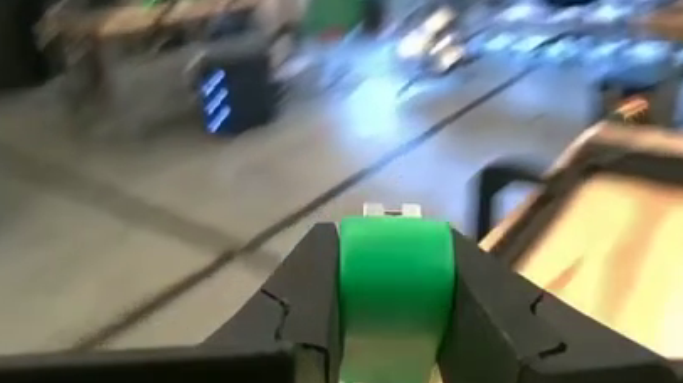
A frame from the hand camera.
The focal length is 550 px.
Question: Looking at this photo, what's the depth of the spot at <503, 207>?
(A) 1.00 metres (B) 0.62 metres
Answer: B

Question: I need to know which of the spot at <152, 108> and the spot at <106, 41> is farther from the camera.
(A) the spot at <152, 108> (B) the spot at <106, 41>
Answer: A

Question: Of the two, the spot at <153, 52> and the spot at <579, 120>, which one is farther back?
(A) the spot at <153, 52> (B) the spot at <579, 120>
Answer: A

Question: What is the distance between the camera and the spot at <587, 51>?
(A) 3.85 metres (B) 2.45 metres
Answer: A

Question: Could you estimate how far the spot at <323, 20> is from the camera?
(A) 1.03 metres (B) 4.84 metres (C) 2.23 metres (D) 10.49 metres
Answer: B

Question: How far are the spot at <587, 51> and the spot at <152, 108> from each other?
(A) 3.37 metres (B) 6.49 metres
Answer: A

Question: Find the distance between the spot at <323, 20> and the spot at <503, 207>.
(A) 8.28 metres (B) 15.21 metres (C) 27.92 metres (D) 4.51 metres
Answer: D

